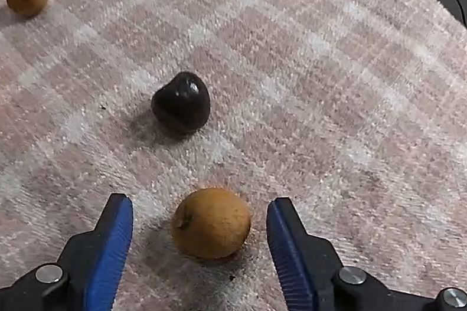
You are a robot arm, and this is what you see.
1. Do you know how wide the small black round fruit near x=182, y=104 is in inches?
approx. 0.9 inches
